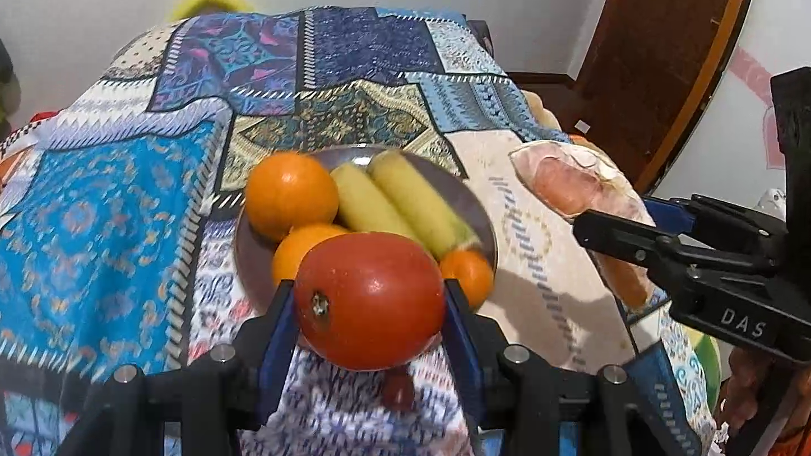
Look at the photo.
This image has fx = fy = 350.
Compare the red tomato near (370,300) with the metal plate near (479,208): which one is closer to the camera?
The nearer one is the red tomato.
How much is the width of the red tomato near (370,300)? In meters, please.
The red tomato near (370,300): about 0.048 meters.
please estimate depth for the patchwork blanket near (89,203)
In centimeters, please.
Roughly 21.9 centimeters from the viewpoint.
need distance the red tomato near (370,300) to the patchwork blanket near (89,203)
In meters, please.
~0.269 meters
